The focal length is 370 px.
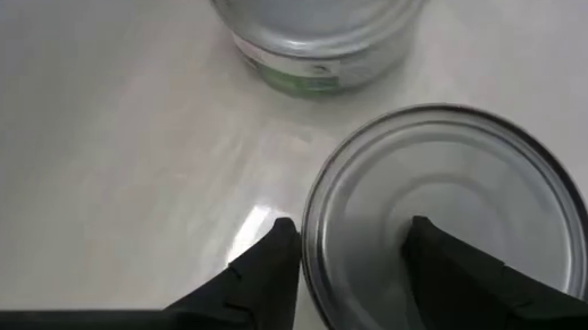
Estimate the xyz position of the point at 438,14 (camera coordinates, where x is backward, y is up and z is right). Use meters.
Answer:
(-0.156, 0.065, 0.063)

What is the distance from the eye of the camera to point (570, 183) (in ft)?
0.339

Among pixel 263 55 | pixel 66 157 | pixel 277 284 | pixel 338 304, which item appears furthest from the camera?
pixel 66 157

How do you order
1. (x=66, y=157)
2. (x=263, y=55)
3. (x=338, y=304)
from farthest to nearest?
(x=66, y=157)
(x=263, y=55)
(x=338, y=304)

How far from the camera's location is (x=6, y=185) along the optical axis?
0.154 metres

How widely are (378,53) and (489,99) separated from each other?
0.055 m

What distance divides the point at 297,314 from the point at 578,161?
12.4cm

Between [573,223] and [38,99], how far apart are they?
204 millimetres

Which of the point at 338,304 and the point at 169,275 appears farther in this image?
the point at 169,275

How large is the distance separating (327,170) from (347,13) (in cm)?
5.4

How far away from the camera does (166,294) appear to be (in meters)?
0.139

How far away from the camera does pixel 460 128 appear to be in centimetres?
10.8

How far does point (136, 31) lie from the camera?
0.166 m

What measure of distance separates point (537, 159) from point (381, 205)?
4.9 cm

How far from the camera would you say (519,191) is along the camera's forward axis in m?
0.104

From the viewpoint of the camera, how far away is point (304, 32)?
0.402 ft

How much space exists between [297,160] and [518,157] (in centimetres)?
7.7

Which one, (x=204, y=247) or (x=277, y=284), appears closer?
(x=277, y=284)

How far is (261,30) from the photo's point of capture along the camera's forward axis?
12.5 cm

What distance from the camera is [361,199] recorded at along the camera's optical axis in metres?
0.108

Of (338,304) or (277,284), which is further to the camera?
(338,304)

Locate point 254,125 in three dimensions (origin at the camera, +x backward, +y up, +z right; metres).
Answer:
(-0.151, 0.016, -0.016)

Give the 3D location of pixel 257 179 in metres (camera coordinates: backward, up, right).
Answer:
(-0.146, -0.006, -0.014)
